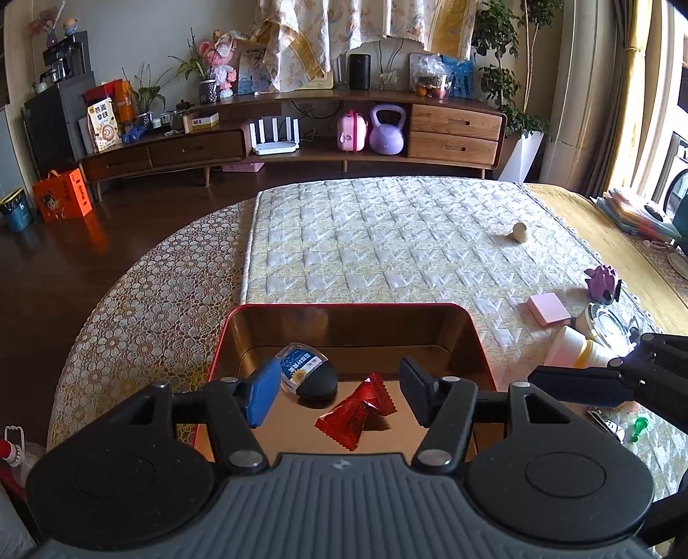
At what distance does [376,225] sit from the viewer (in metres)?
0.440

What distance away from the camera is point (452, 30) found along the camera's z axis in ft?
4.083

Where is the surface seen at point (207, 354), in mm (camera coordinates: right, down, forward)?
(-126, 64, 283)

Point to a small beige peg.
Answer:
(519, 232)

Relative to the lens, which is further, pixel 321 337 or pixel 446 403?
pixel 321 337

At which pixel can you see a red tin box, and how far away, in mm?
(344, 306), 239 mm

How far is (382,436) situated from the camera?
21.9 cm

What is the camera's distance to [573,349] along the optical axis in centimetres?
22.5

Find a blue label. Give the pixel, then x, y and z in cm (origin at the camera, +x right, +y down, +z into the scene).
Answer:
(308, 374), at (-2.4, 6.7, 23.7)

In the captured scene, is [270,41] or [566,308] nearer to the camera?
[566,308]

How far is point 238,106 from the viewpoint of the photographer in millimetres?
1490

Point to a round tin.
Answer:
[602, 323]

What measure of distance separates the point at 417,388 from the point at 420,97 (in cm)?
174.1

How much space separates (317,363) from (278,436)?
0.064 meters

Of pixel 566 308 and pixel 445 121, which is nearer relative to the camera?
pixel 566 308

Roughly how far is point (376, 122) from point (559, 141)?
1098 mm

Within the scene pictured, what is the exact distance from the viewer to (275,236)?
1.353 feet

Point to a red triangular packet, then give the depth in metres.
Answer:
(355, 413), 0.211 metres

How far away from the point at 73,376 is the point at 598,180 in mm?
2171

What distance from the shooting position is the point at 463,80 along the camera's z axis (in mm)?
1511

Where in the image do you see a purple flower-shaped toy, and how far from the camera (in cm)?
(602,284), 30.2 cm

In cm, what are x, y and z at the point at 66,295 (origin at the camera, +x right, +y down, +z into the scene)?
(-121.7, 4.0, 104.3)

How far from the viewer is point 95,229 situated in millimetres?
1417
